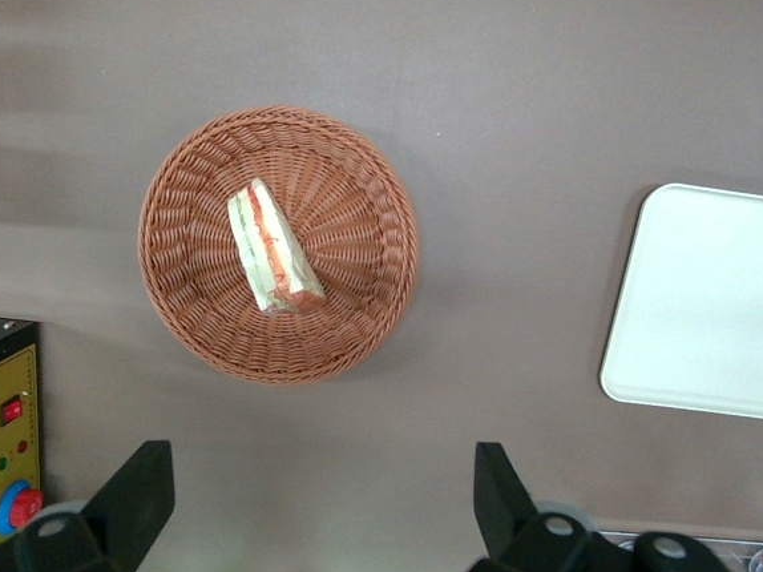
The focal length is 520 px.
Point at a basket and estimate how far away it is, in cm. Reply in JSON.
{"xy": [338, 190], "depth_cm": 56.5}
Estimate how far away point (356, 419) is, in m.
0.642
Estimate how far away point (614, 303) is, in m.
0.613
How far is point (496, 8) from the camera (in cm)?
54.1
